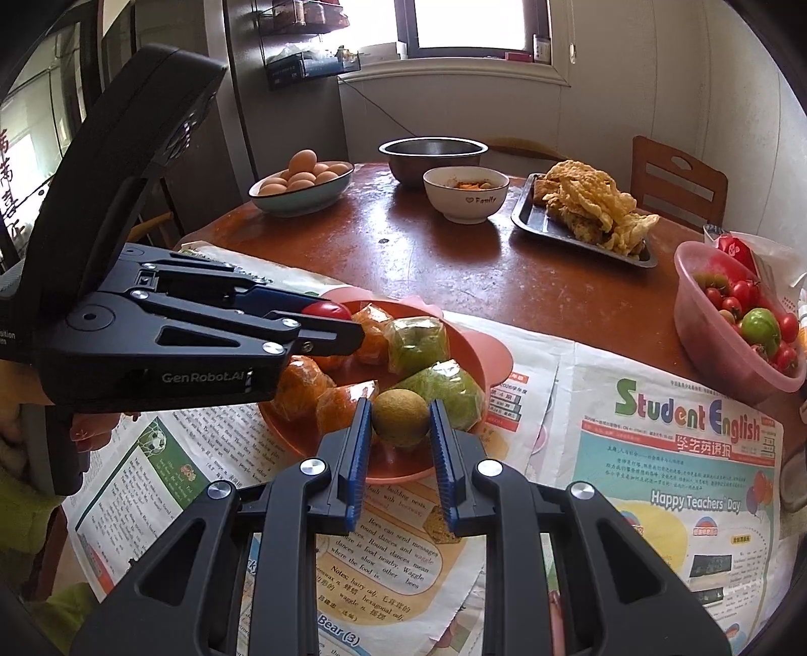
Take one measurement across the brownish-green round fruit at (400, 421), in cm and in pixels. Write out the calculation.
Physical size ≈ 2.3 cm
Opposite edges: (400, 389), (400, 448)
Size in the image = 448 - 389 = 59 px
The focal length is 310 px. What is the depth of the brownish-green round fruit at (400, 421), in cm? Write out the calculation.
Depth = focal length · physical size / size in the image = 310 · 2.3 / 59 = 12.1 cm
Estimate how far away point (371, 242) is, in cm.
36.3
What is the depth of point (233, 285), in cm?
14.5
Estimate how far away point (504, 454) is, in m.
0.170
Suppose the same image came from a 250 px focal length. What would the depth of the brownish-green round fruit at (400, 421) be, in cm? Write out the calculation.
Depth = focal length · physical size / size in the image = 250 · 2.3 / 59 = 9.7 cm
